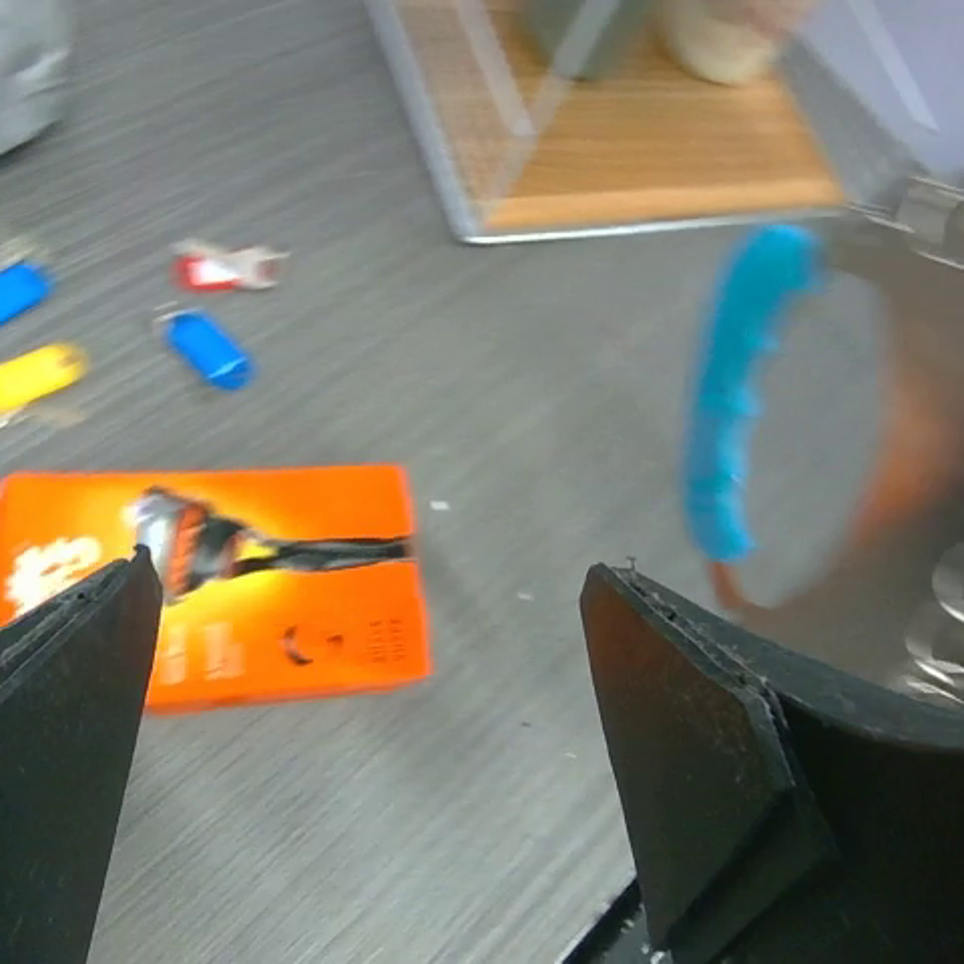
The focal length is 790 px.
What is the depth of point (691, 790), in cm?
10.4
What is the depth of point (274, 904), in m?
0.315
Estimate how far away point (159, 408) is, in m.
0.375
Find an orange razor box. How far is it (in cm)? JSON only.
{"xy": [294, 601], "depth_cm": 33.7}
